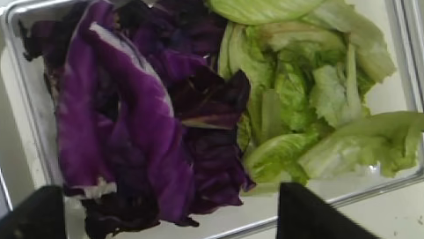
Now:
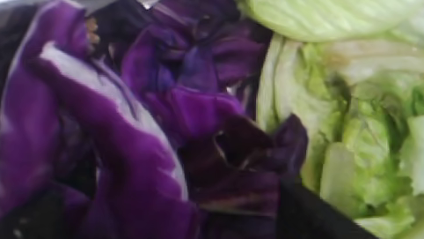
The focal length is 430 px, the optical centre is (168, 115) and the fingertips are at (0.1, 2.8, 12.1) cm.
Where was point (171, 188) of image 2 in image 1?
[163, 108]
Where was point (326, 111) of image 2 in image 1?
[264, 70]
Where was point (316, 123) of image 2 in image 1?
[257, 78]
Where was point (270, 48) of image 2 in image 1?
[226, 30]
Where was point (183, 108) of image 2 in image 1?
[170, 63]
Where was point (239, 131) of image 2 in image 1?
[203, 75]
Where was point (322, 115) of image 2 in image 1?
[261, 73]
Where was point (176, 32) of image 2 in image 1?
[166, 20]
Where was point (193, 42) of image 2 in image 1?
[176, 26]
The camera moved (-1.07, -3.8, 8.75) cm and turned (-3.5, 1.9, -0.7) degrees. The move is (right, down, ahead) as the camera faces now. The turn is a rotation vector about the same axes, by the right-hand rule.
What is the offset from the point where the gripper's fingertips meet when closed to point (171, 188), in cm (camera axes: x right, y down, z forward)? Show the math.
Same point in image 1: (163, 108)
Lens distortion: small
Corrected for the turn = (163, 108) rotated by (3.5, -1.9, 0.7) degrees = (149, 81)
Shift in y = 81 - 188 = -107 px
Pixels from centre = 81 - 115 = -34 px
Depth = (focal length * move down - pixels from centre * move ahead) / shift = (430 * (-3.8) - (-34) * 8.75) / (-107) = (-1634 - (-297.5)) / (-107) = -1336.5 / (-107) = 12.5 cm
Right of the camera = (x - centre x) * depth / focal length = (171 - 168) * 12.5 / 430 = 0.1 cm
Down from the camera = (y - centre y) * depth / focal length = (188 - 115) * 12.5 / 430 = 2.1 cm
From the fingertips = (right, down, depth) - fingertips = (0.1, 2.1, 12.5) - (0.1, 2.8, 12.1) = (0.0, -0.7, 0.4) cm
If I closed now, would that point be between the fingertips? maybe
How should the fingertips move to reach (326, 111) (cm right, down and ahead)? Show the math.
Same point in image 1: (264, 70)
Lens distortion: small
Corrected for the turn = (264, 70) rotated by (3.5, -1.9, 0.7) degrees = (251, 45)
Shift in x = 251 - 326 = -75 px
Pixels from centre = 251 - 168 = 83 px
Depth = (focal length * move right - pixels from centre * move ahead) / shift = (430 * (-1.07) - 83 * 8.75) / (-75) = (-460.1 - 726.25) / (-75) = -1186.35 / (-75) = 15.8 cm
Right of the camera = (x - centre x) * depth / focal length = (326 - 168) * 15.8 / 430 = 5.8 cm
Down from the camera = (y - centre y) * depth / focal length = (111 - 115) * 15.8 / 430 = -0.1 cm
From the fingertips = (right, down, depth) - fingertips = (5.8, -0.1, 15.8) - (0.1, 2.8, 12.1) = (5.7, -2.9, 3.7) cm
If I closed now, would that point be between the fingertips? no
